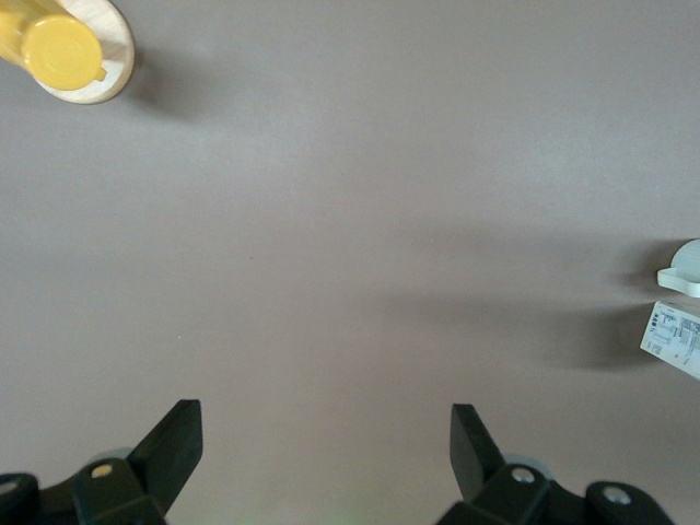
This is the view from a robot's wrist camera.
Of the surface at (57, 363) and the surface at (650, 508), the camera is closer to the surface at (650, 508).
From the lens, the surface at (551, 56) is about 20.5 inches away.
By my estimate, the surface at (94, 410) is 24.4 inches from the camera.
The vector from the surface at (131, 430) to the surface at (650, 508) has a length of 27.2 inches.
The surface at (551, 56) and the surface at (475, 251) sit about 10.1 inches from each other.
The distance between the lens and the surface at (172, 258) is 22.5 inches.
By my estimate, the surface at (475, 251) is 22.5 inches from the camera.
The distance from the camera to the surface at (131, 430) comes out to 24.6 inches.
